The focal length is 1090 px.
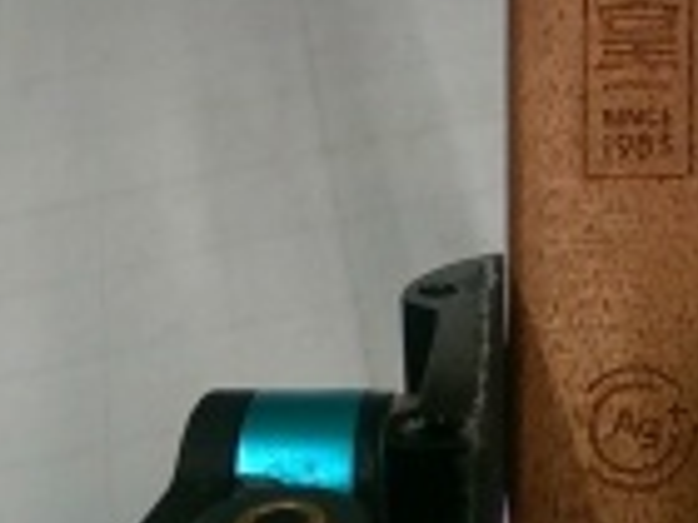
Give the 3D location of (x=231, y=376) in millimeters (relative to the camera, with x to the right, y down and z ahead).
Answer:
(-21, 21, 205)

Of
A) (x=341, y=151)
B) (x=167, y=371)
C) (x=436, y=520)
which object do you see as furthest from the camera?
(x=341, y=151)

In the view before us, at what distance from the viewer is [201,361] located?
0.208m

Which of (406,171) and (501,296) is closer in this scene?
(501,296)

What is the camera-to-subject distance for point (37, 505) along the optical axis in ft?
0.642

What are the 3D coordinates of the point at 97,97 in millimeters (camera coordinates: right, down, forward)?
(-55, -37, 257)

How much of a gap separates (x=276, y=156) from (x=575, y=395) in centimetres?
15.8

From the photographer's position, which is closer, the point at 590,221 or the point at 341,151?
the point at 590,221

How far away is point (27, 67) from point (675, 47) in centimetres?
20.7

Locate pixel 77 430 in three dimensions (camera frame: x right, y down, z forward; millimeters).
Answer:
(-47, 31, 204)

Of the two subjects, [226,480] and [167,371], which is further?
[167,371]

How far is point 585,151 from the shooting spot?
88 millimetres

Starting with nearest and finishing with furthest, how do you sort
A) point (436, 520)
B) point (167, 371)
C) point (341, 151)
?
point (436, 520), point (167, 371), point (341, 151)

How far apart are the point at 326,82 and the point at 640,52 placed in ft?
0.535

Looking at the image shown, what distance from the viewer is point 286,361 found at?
0.671 feet

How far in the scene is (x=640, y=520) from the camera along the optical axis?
0.083 metres

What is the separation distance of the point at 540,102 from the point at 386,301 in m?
0.121

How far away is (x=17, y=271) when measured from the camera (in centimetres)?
22.9

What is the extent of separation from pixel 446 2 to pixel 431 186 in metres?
0.057

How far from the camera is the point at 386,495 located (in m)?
0.074

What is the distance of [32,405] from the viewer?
0.685 feet

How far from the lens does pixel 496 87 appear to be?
238 mm

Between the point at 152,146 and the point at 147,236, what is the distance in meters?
0.025
